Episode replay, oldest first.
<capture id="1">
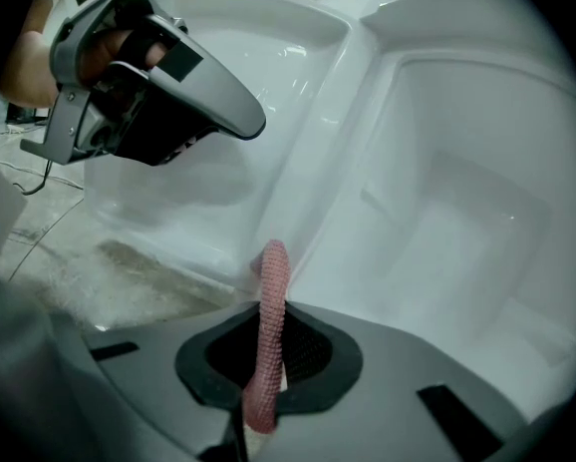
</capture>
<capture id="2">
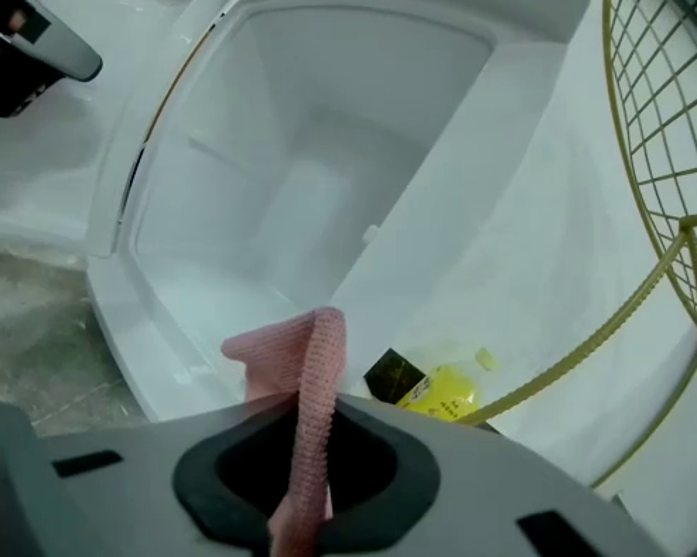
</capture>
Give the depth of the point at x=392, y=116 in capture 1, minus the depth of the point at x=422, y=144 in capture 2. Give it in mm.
-126
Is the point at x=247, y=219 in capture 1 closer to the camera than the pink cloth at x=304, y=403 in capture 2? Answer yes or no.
no
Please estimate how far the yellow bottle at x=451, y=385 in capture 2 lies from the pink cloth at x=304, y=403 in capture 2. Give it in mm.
238
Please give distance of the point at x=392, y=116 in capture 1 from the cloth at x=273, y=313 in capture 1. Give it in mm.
193
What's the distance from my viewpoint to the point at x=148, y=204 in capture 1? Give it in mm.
147
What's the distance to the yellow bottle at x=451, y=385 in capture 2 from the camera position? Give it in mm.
245
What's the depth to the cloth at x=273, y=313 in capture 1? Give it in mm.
82
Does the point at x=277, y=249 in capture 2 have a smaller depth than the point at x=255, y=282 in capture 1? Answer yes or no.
no
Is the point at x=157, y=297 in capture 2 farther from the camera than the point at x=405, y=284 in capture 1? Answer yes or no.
no
